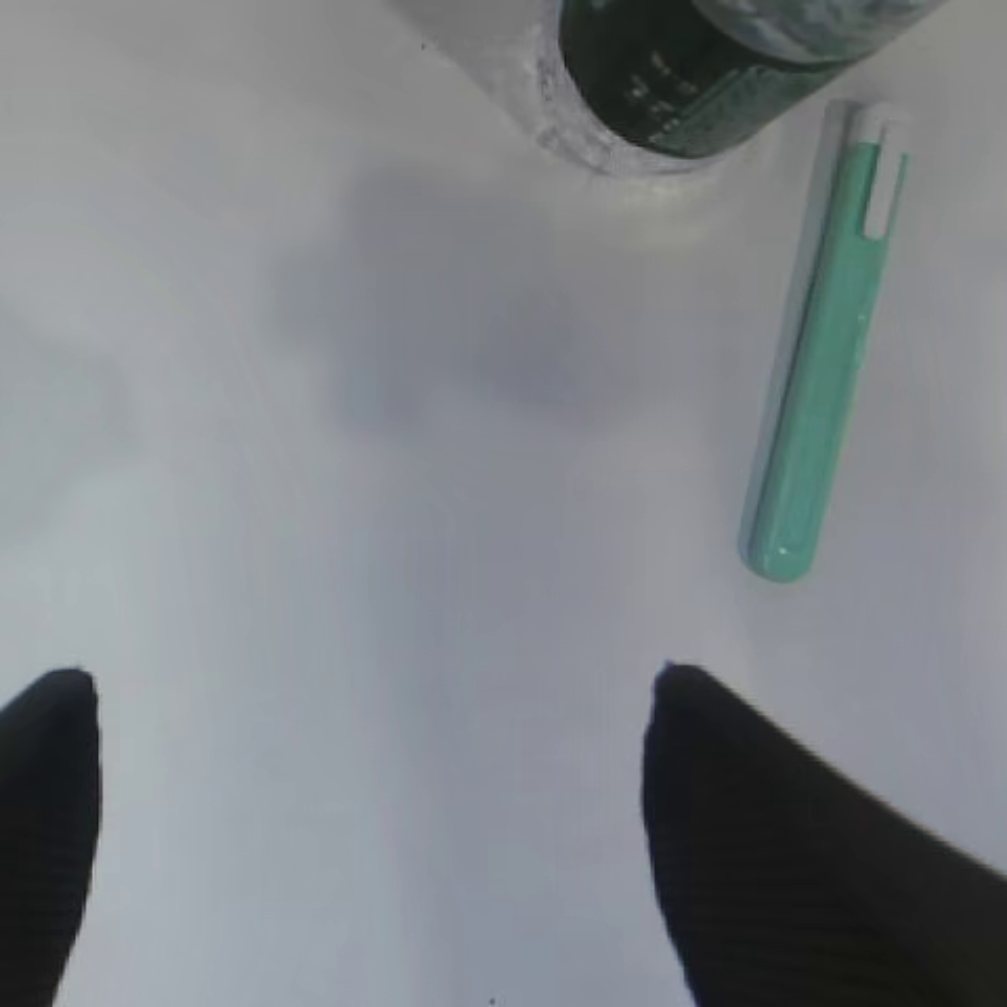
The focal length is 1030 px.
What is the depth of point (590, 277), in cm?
27.2
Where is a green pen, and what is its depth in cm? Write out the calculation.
Position in the image: (823, 347)
Opposite edges: (774, 579), (888, 106)
Apparent span = sqrt((888 - 774)**2 + (579 - 106)**2) = 487 px
Actual span ~ 12.6 cm
Depth = focal length * actual span / apparent span = 1030 * 12.6 / 487 = 26.6 cm
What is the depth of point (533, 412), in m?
0.270
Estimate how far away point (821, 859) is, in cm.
8.0
